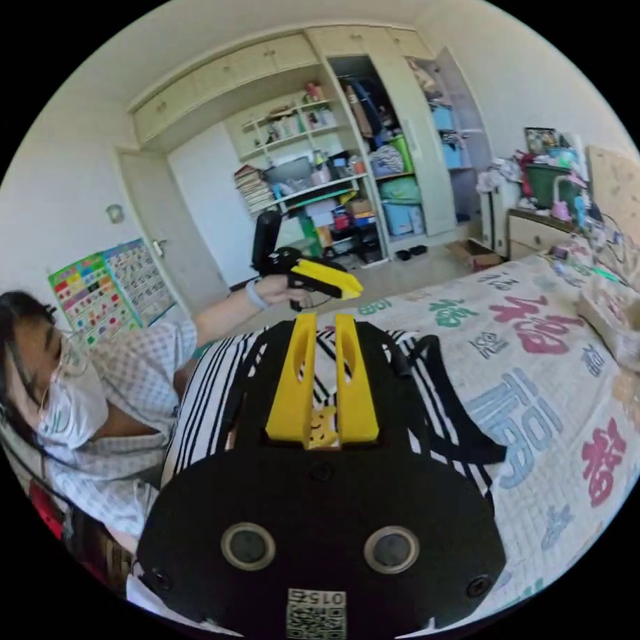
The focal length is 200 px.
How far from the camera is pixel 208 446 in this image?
0.289 m

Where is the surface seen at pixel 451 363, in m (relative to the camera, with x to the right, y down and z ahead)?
(0.222, 0.075, 0.287)

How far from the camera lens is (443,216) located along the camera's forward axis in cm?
166.3

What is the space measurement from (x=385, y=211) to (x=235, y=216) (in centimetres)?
177.4

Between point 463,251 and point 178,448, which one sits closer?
point 178,448

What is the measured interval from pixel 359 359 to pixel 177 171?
3118mm

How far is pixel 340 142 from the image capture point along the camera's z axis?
166.2cm

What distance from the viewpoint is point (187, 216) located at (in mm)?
1997

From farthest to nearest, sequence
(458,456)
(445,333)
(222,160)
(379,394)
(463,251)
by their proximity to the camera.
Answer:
(222,160), (463,251), (445,333), (458,456), (379,394)

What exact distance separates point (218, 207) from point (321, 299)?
185.3cm

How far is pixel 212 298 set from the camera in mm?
2340

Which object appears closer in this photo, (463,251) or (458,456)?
(458,456)

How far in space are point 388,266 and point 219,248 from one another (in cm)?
214.6

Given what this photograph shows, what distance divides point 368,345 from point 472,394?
0.266 m

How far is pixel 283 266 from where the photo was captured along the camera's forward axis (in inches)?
12.80

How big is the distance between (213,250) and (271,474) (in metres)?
2.908

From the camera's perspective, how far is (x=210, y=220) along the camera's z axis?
2137mm

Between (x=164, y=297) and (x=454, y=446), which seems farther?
(x=164, y=297)

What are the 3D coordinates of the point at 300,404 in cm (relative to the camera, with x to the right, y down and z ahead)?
(-0.7, 3.1, 6.8)

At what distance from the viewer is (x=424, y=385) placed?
0.874 ft

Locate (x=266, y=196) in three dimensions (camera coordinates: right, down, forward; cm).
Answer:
(-50.3, -115.7, 161.4)

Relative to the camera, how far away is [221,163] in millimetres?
1758

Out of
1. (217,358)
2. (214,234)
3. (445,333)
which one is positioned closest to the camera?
(445,333)
